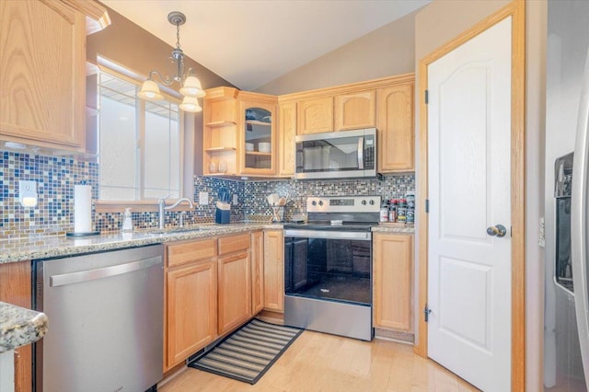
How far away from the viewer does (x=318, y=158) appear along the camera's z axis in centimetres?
285

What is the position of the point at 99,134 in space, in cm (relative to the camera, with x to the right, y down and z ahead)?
(-141, -44, 212)

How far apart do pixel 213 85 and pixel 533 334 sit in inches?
126

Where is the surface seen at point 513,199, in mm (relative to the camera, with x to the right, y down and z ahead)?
(1181, 17, 1574)

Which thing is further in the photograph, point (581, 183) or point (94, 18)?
point (94, 18)

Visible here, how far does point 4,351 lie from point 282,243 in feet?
7.68

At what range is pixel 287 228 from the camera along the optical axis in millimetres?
2672

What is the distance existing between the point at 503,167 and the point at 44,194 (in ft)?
8.67

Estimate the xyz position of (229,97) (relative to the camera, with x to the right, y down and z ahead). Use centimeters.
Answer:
(-65, -98, 291)

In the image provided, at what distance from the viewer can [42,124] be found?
1446mm

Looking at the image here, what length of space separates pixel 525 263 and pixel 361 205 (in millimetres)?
1537

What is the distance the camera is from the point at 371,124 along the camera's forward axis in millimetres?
2709

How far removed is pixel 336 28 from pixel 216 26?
3.84ft

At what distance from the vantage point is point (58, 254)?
1.25 m

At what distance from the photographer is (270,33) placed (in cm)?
270

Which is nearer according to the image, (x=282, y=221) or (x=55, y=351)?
(x=55, y=351)

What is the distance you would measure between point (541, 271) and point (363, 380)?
1.19 metres

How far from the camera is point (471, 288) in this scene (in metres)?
1.80

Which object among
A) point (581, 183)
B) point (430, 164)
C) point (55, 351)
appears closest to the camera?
point (581, 183)

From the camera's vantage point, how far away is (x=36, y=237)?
64.6 inches

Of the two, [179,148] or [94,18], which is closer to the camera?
[94,18]

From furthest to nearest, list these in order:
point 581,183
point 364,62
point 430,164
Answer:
point 364,62 > point 430,164 > point 581,183

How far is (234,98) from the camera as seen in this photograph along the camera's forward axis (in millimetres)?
2926
